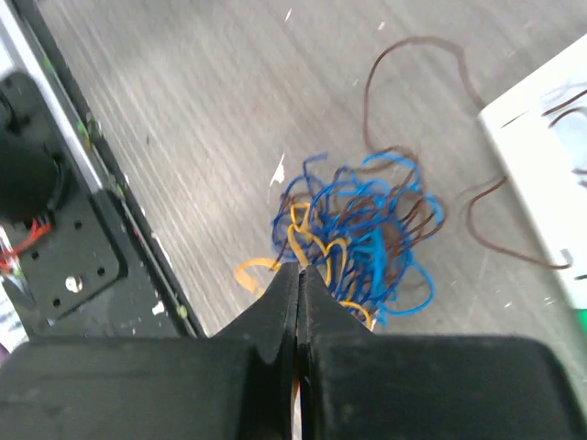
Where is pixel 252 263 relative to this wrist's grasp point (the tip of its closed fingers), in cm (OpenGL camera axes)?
(-2.9, -1.0, -11.9)

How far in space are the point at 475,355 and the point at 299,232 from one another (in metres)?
0.228

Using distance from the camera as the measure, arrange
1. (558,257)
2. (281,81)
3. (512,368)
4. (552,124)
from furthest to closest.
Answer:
(281,81)
(552,124)
(558,257)
(512,368)

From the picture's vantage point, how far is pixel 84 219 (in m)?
0.291

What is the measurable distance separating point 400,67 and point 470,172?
3.41 inches

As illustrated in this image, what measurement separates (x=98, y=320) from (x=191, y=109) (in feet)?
0.545

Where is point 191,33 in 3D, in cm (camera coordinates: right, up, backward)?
(-7.9, 14.4, -30.9)

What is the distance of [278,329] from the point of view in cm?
8.4

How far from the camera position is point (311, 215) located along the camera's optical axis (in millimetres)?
262

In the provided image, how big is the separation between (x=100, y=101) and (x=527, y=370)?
34.8cm

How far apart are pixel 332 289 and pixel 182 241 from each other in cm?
11.2

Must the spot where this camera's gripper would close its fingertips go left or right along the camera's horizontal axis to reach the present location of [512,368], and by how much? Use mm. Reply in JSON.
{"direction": "right", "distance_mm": 17}

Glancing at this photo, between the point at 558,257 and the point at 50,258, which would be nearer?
the point at 558,257

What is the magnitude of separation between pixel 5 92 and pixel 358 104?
0.282 metres

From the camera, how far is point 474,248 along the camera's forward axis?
0.241 meters

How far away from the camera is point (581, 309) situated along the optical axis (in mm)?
197

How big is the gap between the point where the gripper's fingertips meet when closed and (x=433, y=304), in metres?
0.129

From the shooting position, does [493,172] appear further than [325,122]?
No

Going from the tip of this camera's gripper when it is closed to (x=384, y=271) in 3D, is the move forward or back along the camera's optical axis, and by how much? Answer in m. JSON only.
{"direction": "forward", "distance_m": 0.096}

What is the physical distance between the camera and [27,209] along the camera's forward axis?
276mm

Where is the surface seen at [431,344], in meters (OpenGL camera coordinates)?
(0.012, -0.011, -0.033)

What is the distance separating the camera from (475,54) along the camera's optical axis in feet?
0.854

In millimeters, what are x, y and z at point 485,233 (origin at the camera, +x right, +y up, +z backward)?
(119, -8, -241)

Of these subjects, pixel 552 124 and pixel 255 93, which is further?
pixel 255 93

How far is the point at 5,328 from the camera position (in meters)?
0.295

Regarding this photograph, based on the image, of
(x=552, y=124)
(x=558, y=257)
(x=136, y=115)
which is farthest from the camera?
(x=136, y=115)

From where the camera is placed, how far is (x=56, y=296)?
0.286 meters
